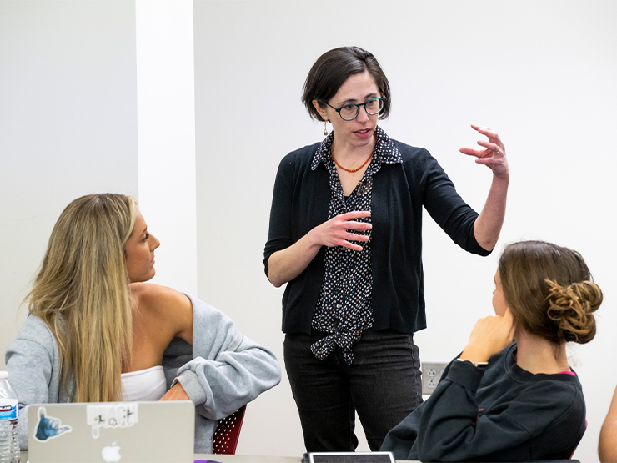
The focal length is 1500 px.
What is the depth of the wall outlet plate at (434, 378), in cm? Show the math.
Edge pixels: (430, 362), (430, 395)
Actual span ~ 9.3 cm
Span in pixels = 395 - 362 = 33 px
Distance = focal length * actual span / span in pixels = 1500 * 9.3 / 33 = 422.7 cm
